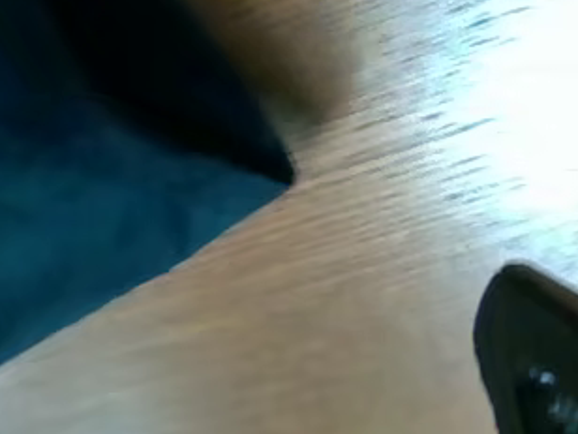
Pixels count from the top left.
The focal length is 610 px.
(1) Tell me how far into the scene the spot at (303,399) sits, measured from the camera.
1) 0.162 m
2) 0.086 m
Solution: 1
(2) Camera distance of the spot at (259,299)?
1) 0.260 m
2) 0.038 m
3) 0.071 m
4) 0.136 m
Solution: 4
(3) distance camera the spot at (179,348)
1) 0.142 m
2) 0.555 m
3) 0.281 m
4) 1.096 m
Solution: 1
